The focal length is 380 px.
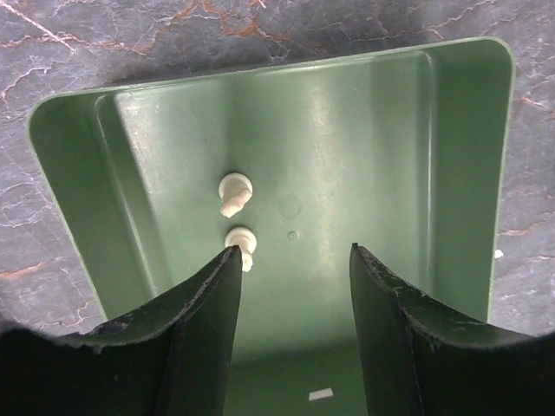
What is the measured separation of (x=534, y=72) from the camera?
0.204m

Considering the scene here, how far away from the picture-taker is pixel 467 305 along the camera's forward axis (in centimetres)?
20.8

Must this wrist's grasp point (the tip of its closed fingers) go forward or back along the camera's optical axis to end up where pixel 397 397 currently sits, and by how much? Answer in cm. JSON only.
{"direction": "back", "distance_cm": 7.3}

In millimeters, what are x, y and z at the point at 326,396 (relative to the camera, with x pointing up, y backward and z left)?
(-116, -227, -30)

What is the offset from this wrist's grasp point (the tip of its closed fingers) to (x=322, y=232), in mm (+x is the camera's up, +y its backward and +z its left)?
(4, -76, -20)

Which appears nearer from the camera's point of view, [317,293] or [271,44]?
[271,44]

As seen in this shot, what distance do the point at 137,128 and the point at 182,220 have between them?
0.054 m

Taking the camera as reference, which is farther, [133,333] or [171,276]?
[171,276]

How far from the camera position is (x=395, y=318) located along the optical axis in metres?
0.080

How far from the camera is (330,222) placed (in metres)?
0.223

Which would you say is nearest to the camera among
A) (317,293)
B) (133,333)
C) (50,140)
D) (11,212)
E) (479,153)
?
(133,333)

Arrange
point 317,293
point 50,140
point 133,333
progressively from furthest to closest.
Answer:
point 317,293
point 50,140
point 133,333

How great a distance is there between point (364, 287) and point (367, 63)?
128 mm

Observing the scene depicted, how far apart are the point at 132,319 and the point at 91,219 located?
0.100 m

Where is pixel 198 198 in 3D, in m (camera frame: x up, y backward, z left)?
(0.005, -0.208, 0.043)

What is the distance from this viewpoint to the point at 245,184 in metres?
0.199

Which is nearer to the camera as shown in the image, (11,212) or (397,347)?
(397,347)

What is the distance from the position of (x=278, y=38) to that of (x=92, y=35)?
3.36 inches

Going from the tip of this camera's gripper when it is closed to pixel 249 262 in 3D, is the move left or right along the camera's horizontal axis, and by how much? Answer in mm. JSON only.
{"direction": "left", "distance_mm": 22}

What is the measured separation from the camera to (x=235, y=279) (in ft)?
0.429

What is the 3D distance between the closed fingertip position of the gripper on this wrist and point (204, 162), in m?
0.081

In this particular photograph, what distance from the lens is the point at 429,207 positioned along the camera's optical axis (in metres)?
0.227

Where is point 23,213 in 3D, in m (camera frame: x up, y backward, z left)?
(-0.003, -0.201, 0.131)

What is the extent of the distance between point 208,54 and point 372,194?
0.118m

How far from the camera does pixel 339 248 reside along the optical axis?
23.1cm

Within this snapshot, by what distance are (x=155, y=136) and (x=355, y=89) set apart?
0.347 ft

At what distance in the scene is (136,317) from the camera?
0.268ft
